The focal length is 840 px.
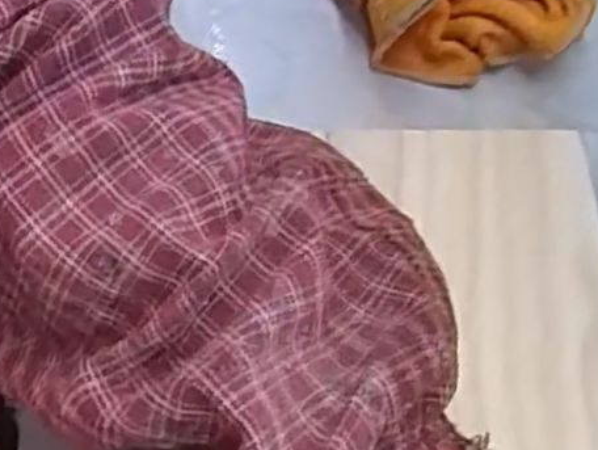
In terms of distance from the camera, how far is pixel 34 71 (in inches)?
7.23

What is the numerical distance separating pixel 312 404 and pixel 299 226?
0.039 metres

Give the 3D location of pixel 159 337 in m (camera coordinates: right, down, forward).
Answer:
(-0.029, 0.023, 0.173)

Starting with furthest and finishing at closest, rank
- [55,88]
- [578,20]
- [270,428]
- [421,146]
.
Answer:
[578,20]
[421,146]
[55,88]
[270,428]

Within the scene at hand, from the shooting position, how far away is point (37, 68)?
7.24 inches

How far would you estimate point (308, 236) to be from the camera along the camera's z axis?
0.184m

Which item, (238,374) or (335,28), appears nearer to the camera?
(238,374)

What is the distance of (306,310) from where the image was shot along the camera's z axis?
0.587 ft

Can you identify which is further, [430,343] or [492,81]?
[492,81]

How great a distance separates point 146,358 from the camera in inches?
6.91

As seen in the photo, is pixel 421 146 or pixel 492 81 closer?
pixel 421 146

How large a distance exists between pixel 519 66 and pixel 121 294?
0.272m

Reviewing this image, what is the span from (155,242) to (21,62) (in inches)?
2.04

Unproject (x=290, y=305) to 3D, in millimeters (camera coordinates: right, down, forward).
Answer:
(-2, 16, 174)

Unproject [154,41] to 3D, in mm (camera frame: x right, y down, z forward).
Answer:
(-34, -43, 194)

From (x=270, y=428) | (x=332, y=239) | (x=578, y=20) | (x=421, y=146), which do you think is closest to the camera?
(x=270, y=428)

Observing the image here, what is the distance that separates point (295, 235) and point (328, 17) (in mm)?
235

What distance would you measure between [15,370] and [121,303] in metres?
0.042

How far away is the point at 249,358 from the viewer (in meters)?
0.161

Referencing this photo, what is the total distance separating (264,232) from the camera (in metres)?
0.184

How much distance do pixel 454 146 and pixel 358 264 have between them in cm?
9.4

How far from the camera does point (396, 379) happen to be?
0.176 m

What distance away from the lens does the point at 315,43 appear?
0.394 meters
